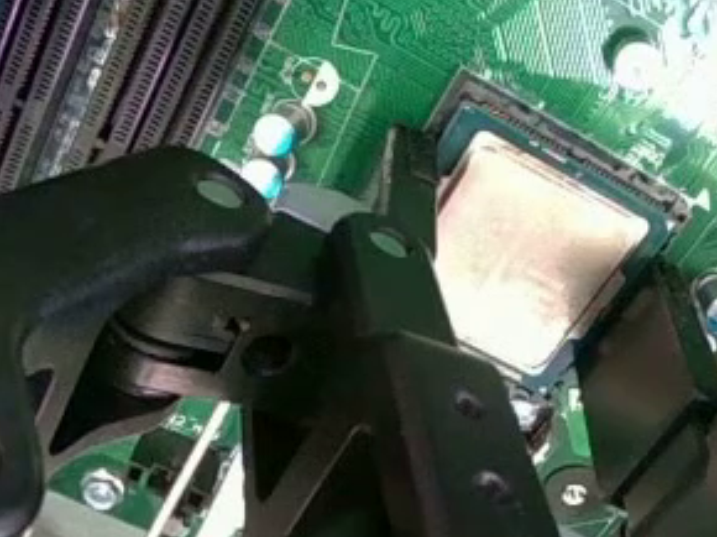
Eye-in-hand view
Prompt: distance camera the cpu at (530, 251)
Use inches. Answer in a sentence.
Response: The distance between the lens and the cpu at (530, 251) is 6.0 in.

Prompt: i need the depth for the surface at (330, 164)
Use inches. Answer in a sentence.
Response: Looking through the camera, the surface at (330, 164) is about 6.1 in away.

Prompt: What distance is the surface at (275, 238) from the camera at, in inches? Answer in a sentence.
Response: In this image, the depth of the surface at (275, 238) is roughly 4.5 in.

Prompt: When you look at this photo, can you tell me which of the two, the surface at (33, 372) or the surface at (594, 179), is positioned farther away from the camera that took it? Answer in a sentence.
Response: Of the surface at (33, 372) and the surface at (594, 179), the camera is farther from the surface at (594, 179).

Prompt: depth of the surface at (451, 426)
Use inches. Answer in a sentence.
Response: The depth of the surface at (451, 426) is 3.3 in.

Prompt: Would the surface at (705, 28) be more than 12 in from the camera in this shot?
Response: no

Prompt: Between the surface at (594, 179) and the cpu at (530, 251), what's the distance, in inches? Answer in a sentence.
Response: As the crow flies, the surface at (594, 179) to the cpu at (530, 251) is 0.6 in.

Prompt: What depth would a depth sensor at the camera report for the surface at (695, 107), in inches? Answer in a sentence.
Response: The distance between the lens and the surface at (695, 107) is 5.7 in.

